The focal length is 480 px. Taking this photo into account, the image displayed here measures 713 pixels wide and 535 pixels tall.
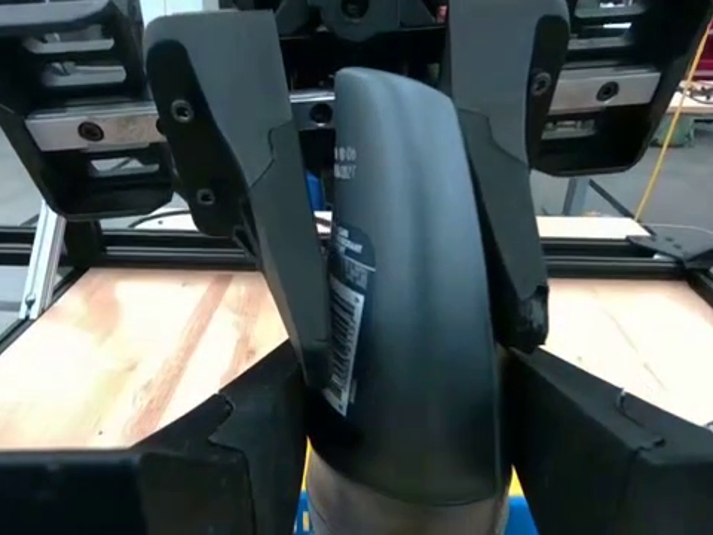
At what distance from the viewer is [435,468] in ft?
0.26

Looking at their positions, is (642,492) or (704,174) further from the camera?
(704,174)

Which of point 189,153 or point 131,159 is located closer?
point 189,153

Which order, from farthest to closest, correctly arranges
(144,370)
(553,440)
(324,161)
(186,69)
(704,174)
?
1. (704,174)
2. (144,370)
3. (324,161)
4. (186,69)
5. (553,440)

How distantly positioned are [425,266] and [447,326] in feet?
0.03

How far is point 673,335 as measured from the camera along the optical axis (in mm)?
481

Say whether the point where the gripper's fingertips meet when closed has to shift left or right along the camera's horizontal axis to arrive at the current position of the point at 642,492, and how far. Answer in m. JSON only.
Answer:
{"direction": "right", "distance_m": 0.024}

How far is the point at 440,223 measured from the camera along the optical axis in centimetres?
8.0

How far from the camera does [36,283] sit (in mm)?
510

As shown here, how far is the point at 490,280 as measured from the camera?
0.09 metres

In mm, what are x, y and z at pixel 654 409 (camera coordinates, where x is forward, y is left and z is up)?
(68, -43, -20)

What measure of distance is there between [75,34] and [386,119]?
8.8 centimetres

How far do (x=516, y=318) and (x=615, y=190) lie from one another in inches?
143.80

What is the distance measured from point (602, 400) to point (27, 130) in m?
0.14

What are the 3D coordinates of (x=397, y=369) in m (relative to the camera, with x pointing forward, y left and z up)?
(0.080, -0.007, -0.017)

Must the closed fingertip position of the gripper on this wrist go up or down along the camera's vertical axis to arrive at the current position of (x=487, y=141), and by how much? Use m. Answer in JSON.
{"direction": "up", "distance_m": 0.044}

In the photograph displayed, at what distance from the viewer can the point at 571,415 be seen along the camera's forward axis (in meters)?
0.07

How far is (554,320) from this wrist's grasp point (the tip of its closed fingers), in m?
0.44

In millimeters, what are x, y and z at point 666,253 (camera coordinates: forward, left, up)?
(585, -377, 17)

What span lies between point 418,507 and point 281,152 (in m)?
0.07

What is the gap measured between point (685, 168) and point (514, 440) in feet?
14.70

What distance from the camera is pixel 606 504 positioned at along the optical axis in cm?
6.3

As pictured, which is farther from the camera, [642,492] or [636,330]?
[636,330]

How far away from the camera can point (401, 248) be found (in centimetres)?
8.0

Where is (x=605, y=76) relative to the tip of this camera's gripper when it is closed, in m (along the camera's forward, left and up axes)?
(0.026, -0.061, 0.073)

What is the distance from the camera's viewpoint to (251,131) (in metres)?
0.10

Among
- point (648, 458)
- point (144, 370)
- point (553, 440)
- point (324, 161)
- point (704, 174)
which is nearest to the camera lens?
point (648, 458)
